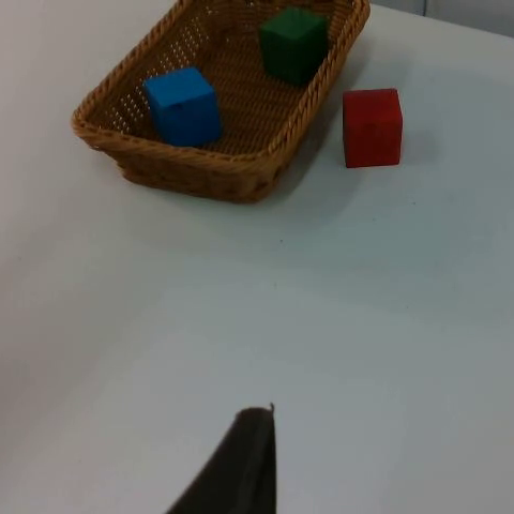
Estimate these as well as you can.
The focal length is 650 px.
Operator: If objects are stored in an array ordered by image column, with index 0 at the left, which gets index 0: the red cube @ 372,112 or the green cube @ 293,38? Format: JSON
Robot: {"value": "the green cube"}
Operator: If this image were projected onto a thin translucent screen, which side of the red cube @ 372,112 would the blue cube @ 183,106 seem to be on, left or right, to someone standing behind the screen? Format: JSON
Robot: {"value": "right"}
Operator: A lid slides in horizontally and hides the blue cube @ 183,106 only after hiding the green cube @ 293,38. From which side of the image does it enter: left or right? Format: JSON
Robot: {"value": "right"}
